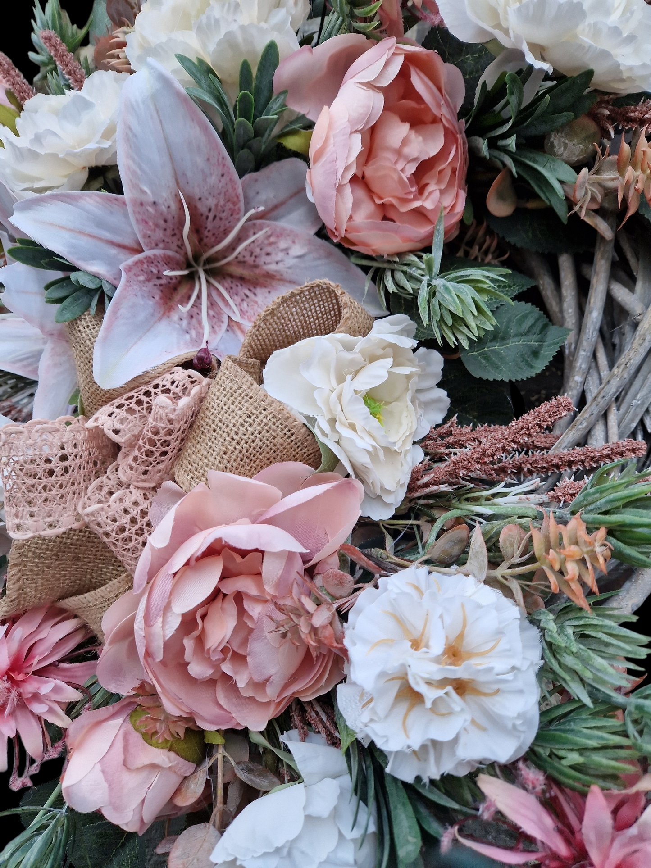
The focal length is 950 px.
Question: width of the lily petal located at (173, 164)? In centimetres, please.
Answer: 4.3 centimetres.

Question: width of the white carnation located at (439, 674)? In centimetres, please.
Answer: 7.1 centimetres.

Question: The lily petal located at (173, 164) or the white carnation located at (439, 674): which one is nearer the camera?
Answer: The white carnation.

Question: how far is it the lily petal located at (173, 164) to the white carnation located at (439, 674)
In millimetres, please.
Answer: 221 millimetres.

